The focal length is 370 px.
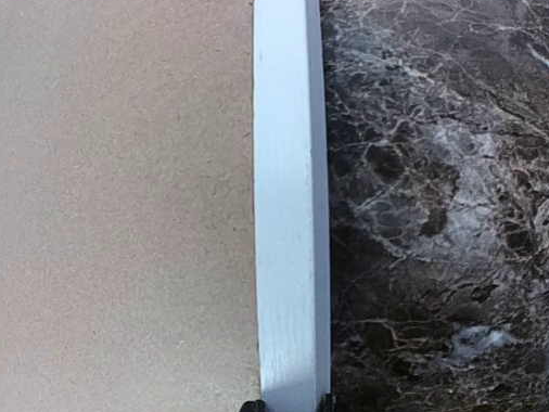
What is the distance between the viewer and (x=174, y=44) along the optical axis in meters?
0.115

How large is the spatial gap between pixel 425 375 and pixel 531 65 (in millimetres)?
89

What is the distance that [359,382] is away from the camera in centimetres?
9.4

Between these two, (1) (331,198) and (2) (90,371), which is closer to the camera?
(1) (331,198)

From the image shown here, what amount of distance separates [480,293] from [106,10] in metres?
0.166

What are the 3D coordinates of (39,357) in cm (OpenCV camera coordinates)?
(-10.8, 6.7, 13.7)

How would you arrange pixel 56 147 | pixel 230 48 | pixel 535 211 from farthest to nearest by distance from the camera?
pixel 56 147 → pixel 230 48 → pixel 535 211

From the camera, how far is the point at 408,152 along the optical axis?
9.2cm

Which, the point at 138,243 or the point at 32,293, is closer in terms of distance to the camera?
the point at 138,243

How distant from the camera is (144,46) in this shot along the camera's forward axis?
120 mm

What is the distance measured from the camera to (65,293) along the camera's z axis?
129mm

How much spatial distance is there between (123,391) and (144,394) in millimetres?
11

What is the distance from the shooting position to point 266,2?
0.094 metres

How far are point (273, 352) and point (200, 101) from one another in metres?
0.075

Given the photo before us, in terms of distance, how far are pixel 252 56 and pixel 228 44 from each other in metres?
0.010

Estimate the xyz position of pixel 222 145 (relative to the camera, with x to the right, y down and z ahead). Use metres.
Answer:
(-0.015, -0.017, 0.106)

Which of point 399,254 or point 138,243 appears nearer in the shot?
point 399,254

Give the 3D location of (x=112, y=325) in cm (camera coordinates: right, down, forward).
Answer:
(-5.8, 4.2, 11.9)

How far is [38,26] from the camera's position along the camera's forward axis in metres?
0.149

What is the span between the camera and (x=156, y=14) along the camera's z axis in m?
0.119

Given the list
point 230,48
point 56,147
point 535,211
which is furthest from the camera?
point 56,147

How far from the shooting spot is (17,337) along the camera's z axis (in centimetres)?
14.4

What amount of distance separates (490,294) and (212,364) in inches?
3.20
